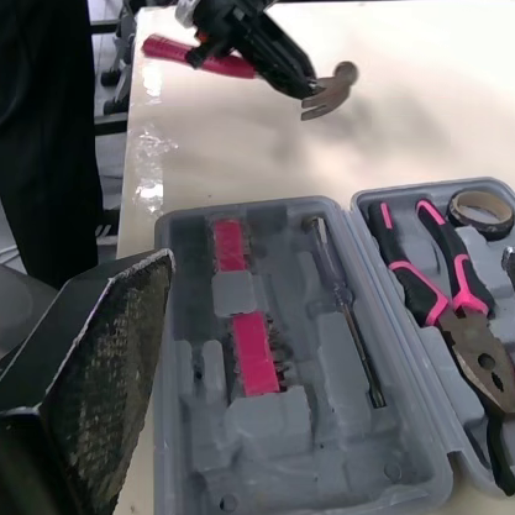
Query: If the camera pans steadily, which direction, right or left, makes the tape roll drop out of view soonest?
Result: left
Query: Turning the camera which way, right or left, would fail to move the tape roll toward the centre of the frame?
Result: left
